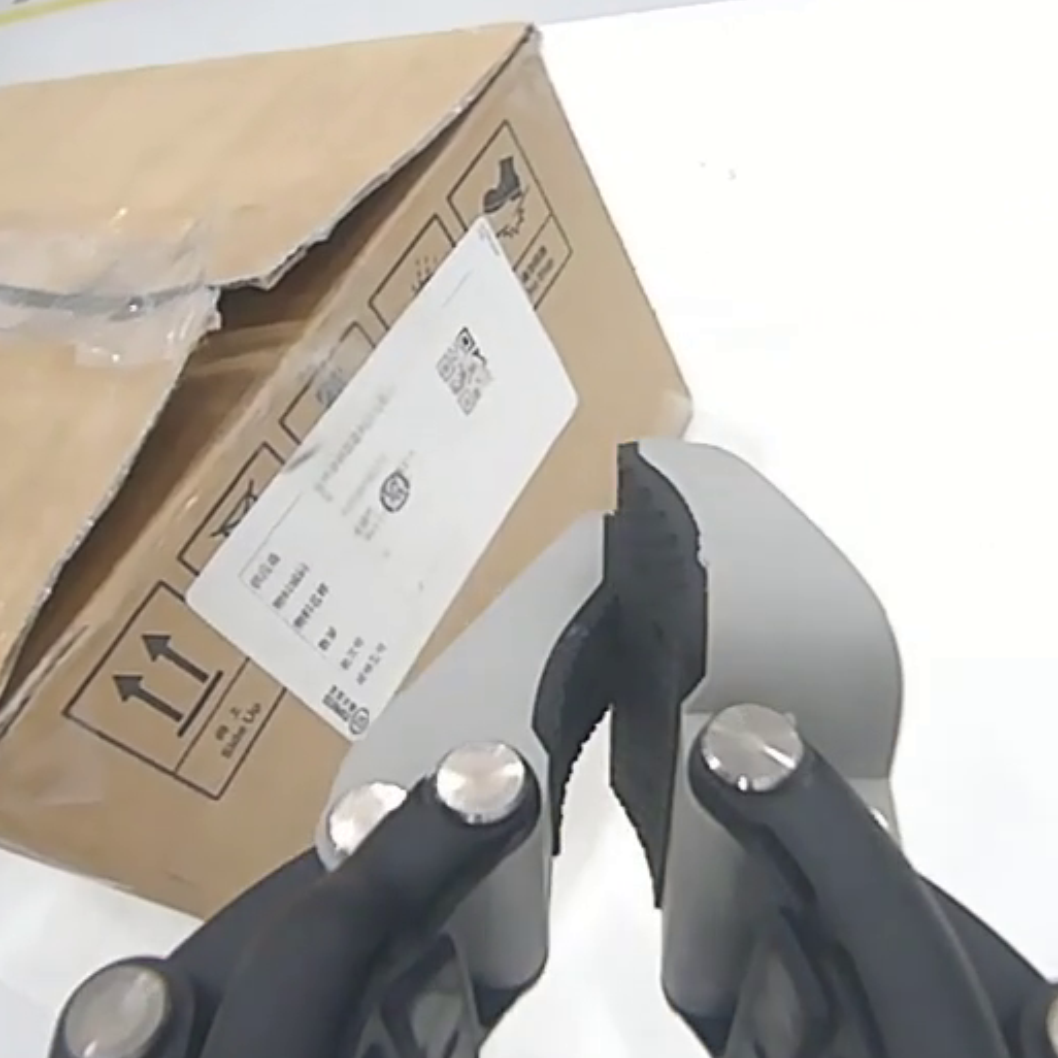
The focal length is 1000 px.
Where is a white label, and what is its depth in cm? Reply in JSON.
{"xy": [331, 584], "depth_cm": 25.2}
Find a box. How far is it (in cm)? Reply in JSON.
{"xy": [56, 411], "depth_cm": 23.0}
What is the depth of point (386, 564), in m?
0.267
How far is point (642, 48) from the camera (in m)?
0.579
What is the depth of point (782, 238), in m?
0.438
